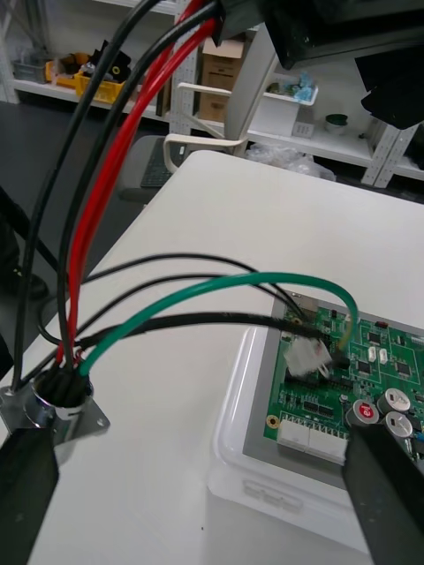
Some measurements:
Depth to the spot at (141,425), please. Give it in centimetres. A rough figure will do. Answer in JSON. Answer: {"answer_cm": 37}
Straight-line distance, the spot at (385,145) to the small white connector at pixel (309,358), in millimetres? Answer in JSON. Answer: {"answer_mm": 2560}
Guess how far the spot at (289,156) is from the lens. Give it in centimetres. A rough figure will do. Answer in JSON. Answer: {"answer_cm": 252}
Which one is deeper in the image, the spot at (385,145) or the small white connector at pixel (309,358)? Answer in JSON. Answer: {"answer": "spot at (385,145)"}
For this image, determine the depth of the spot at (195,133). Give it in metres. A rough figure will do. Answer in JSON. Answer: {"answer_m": 2.61}
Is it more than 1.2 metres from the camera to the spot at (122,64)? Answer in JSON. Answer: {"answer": true}
